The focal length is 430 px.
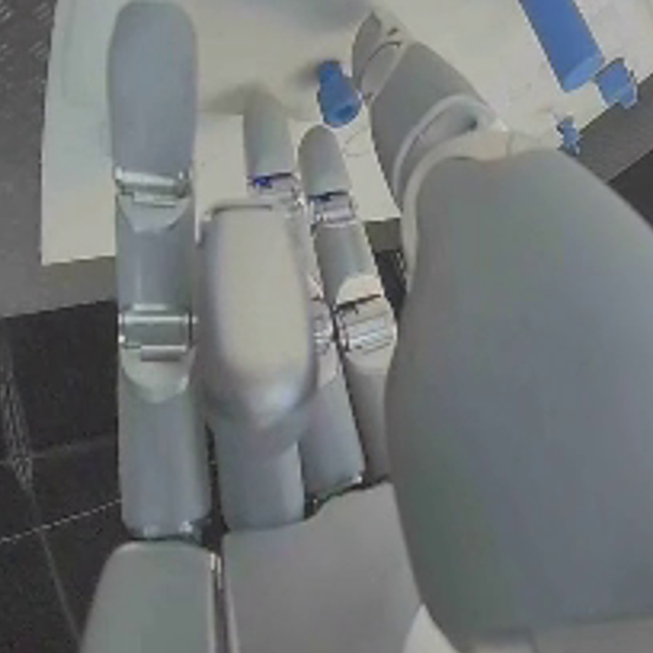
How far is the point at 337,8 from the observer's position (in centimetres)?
12.8

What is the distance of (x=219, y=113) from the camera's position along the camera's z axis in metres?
0.159

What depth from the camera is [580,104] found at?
0.260 meters

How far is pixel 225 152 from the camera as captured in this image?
18.3 cm

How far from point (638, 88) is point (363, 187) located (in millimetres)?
258

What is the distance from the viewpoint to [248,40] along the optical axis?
13.1cm

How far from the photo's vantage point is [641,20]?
17.6cm

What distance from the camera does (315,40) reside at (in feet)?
0.455

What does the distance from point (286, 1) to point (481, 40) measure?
0.094 meters

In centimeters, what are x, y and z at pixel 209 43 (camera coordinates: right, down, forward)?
(-4.1, -7.0, 12.6)

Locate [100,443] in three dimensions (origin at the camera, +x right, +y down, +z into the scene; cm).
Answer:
(-41.8, 18.0, 76.2)

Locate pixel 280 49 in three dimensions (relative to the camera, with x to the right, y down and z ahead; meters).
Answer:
(-0.019, -0.076, 0.139)

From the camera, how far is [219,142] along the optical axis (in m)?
0.175

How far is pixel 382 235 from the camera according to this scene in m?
0.379
